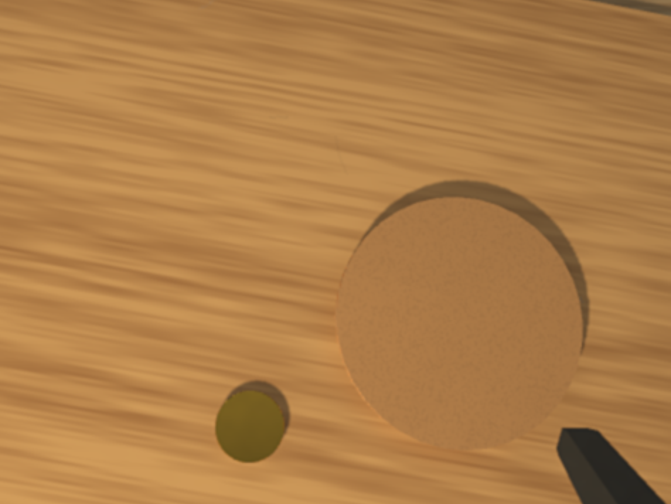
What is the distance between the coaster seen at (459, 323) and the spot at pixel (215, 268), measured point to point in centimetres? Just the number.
8.7

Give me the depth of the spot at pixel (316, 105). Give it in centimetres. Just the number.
21.6

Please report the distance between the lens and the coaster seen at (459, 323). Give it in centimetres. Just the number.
20.8

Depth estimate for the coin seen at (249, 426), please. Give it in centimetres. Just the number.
19.6

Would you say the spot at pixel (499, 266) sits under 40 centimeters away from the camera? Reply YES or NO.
YES

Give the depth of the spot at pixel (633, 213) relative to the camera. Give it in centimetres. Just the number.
22.6

